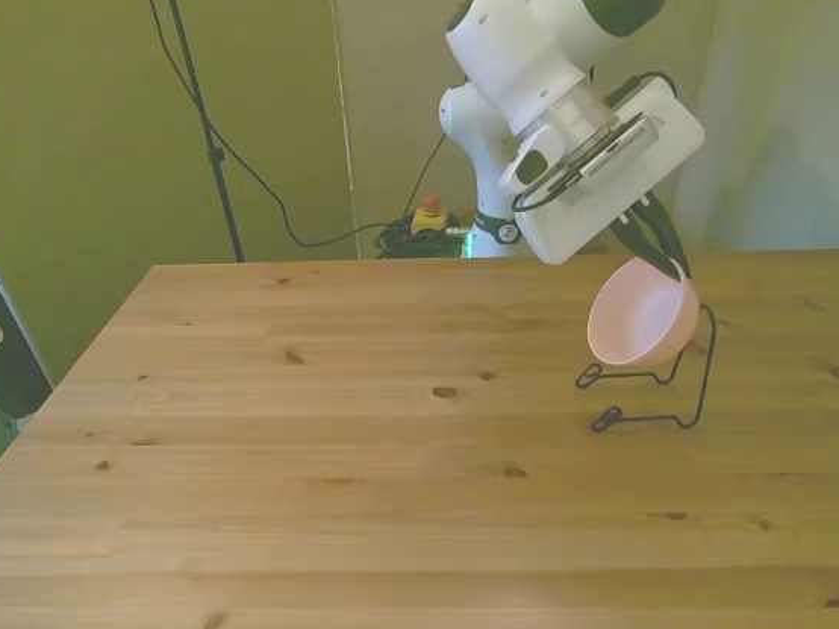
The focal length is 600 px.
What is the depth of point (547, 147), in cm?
56.3
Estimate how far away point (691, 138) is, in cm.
58.1
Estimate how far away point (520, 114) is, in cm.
57.0
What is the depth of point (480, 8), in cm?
54.6
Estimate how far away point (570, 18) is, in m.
0.575
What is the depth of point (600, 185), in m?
0.586
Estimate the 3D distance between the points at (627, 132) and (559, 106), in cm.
8.0
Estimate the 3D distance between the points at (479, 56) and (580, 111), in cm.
10.7
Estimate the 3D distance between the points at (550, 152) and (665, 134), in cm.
11.8
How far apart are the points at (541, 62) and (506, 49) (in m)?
0.034
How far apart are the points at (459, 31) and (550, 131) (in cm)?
12.6
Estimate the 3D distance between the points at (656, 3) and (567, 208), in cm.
20.1
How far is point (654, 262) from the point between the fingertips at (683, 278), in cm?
3.6
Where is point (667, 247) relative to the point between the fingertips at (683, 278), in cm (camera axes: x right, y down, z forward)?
-2.3, -3.0, -1.5
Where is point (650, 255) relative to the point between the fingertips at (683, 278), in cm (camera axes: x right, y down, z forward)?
-4.0, -2.2, -1.4
